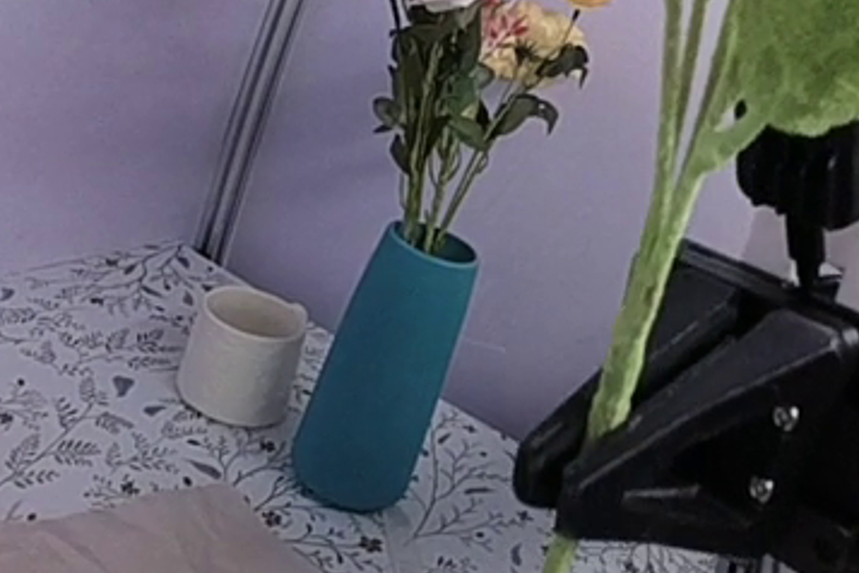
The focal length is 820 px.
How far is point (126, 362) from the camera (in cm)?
64.7
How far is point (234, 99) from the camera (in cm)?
88.7
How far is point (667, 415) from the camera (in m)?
0.17
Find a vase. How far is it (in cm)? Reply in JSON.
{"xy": [376, 396], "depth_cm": 57.3}
